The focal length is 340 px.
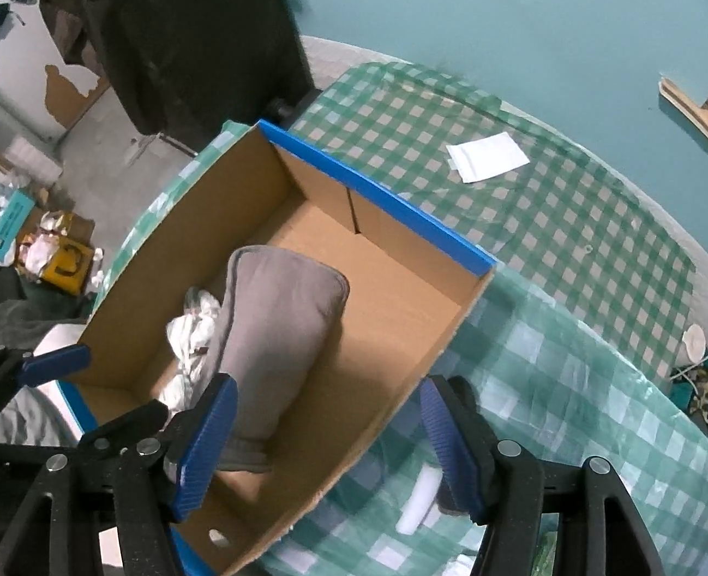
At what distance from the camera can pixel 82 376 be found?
232 millimetres

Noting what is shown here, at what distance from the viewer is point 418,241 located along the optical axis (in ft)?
0.806

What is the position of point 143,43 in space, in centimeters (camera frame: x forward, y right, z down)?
(51.1, -47.0, -57.5)

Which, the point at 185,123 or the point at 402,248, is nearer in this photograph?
the point at 402,248

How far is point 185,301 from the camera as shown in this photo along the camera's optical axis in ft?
1.014

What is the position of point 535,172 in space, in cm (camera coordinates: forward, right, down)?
(68.5, 43.4, -27.3)

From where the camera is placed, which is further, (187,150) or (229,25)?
(187,150)

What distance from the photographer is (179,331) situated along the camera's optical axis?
28.6cm

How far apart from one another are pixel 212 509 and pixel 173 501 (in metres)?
0.256

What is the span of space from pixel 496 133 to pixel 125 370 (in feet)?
2.927

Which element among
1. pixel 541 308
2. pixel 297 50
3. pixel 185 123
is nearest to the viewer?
pixel 541 308

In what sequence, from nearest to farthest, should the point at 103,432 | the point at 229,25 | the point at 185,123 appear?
the point at 103,432 → the point at 229,25 → the point at 185,123

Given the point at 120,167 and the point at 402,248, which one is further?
the point at 120,167

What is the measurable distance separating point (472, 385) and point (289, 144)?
0.846ft

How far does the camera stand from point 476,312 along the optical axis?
0.299 meters

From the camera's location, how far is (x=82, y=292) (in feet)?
3.835

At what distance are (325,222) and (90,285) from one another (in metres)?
1.428

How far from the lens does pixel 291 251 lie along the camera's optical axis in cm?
32.4

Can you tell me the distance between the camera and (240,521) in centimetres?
25.3

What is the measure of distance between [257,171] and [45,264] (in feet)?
4.464

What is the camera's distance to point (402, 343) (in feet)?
0.974

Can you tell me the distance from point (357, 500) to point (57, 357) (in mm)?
265

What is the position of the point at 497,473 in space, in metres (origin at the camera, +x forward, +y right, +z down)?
(0.070, 0.037, 0.046)
